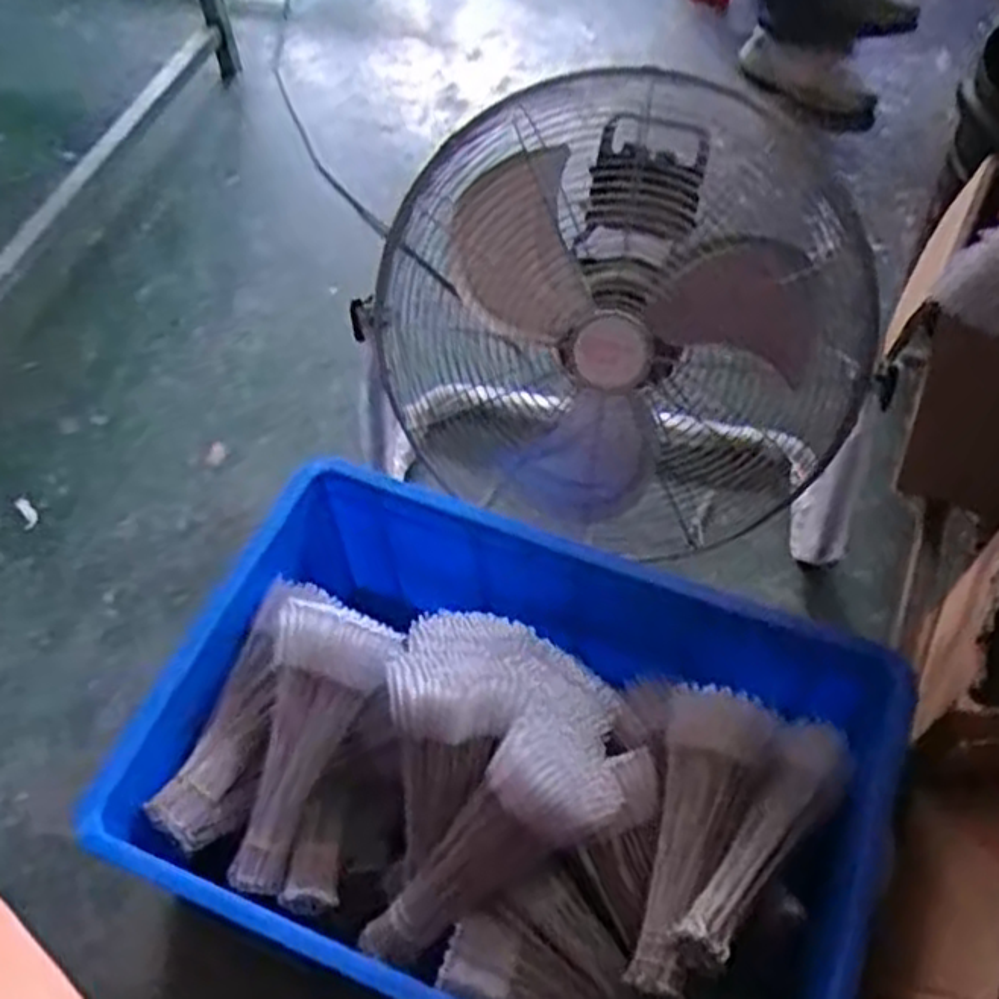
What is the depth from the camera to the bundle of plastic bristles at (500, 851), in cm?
78.9
